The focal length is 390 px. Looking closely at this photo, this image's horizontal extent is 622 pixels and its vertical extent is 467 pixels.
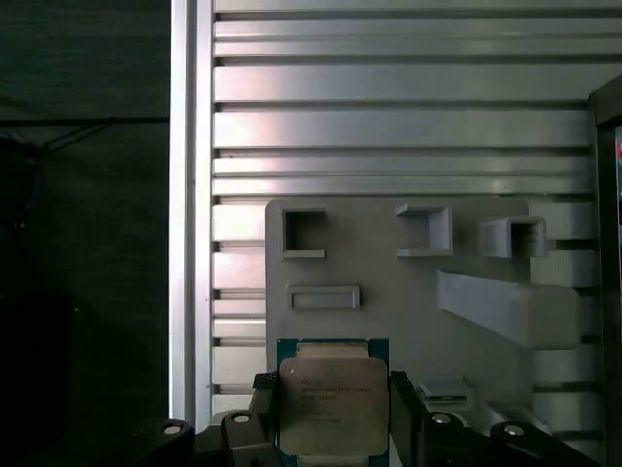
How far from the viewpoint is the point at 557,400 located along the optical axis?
1.042ft

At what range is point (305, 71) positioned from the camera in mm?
330

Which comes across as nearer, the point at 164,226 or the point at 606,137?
the point at 606,137

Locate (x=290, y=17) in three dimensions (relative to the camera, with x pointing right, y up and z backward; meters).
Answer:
(-0.016, 0.191, -0.333)

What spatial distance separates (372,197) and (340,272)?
7.0 centimetres

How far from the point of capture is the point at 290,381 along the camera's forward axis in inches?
5.90

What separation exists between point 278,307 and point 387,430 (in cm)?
17.8

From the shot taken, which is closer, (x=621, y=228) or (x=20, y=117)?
(x=621, y=228)

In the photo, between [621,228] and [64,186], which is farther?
[64,186]

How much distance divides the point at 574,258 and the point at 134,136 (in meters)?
1.20

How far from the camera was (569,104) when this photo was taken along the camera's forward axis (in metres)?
0.33

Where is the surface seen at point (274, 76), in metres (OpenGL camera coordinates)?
(-0.030, 0.138, -0.331)

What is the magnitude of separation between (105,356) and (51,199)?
512 millimetres

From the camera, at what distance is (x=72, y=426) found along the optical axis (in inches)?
45.41

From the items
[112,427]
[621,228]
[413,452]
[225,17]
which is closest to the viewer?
[413,452]

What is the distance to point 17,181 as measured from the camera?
3.693 ft

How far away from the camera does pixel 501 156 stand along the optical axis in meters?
0.33

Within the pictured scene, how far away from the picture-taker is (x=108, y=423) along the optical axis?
1.16 meters

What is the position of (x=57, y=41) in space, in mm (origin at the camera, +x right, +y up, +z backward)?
(-798, 622, -1210)

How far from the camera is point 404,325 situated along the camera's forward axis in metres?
0.32

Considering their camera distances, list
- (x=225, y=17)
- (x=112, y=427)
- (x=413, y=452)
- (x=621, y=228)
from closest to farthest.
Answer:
(x=413, y=452), (x=621, y=228), (x=225, y=17), (x=112, y=427)

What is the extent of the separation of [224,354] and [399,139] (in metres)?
0.23

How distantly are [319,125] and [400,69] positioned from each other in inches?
3.35
